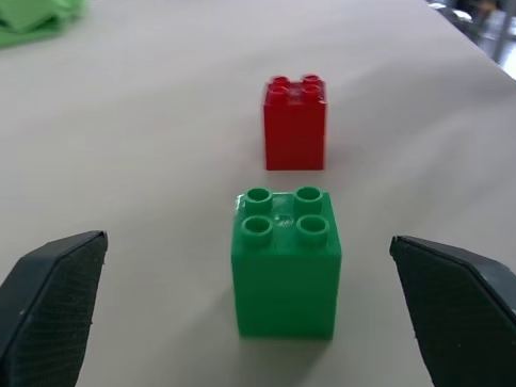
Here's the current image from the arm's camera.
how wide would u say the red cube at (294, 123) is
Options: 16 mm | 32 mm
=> 32 mm
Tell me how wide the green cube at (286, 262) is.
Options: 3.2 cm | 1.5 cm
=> 3.2 cm
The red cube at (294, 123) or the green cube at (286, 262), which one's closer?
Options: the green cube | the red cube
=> the green cube
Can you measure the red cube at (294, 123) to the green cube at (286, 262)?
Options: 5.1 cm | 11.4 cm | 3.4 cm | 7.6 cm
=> 11.4 cm
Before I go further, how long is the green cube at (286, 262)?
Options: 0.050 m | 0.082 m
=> 0.050 m
